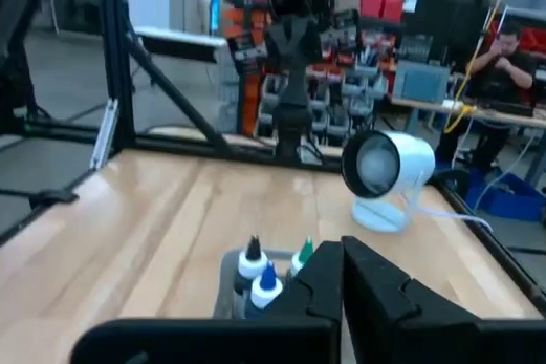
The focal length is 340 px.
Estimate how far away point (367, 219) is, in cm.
60.7
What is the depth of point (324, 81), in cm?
220.5
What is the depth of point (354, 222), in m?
0.608
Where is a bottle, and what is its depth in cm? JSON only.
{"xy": [267, 284], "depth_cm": 29.6}
